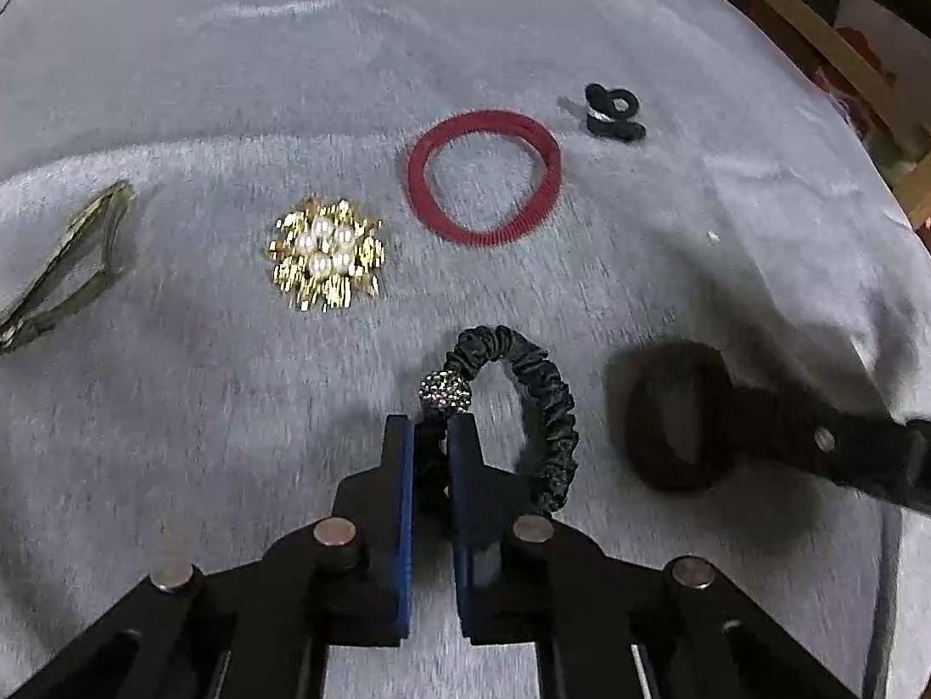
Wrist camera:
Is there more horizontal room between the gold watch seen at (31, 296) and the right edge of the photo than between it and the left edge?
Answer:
yes
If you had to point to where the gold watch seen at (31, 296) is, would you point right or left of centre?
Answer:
left
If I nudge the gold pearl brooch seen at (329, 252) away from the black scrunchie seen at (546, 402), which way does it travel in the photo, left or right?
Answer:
left
